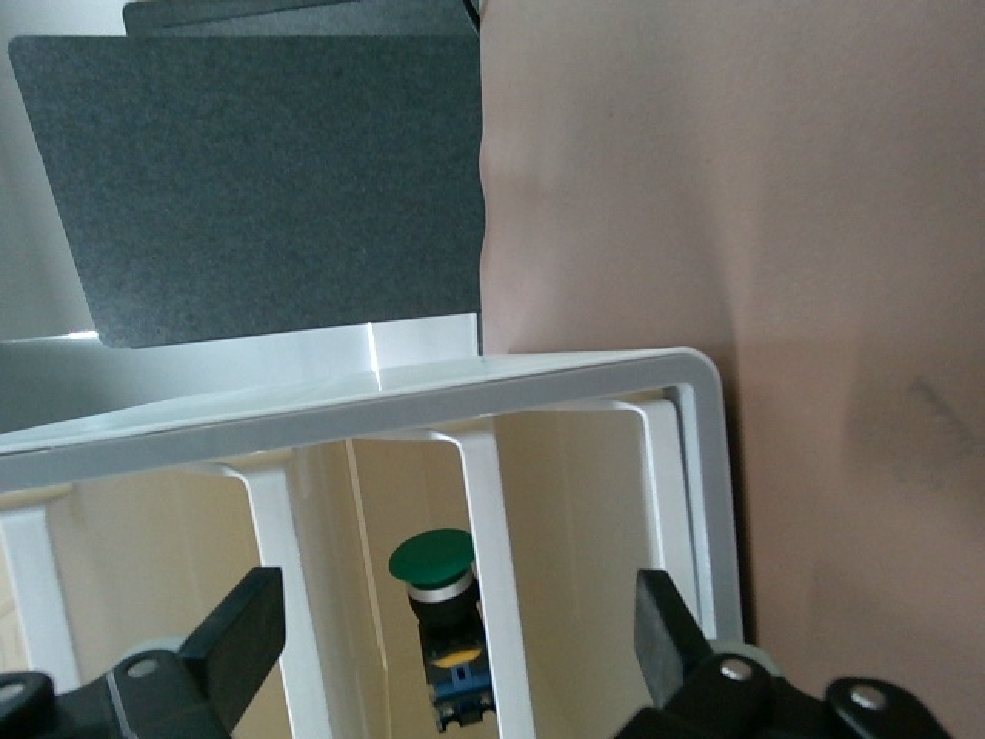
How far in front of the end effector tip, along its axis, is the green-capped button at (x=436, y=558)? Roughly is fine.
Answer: About 0.08 metres.
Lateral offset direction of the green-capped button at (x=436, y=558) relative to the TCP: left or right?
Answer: Left, as far as I can tell.
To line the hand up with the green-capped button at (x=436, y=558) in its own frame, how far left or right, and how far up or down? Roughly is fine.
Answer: Go 0.02 metres left and 0.02 metres down.
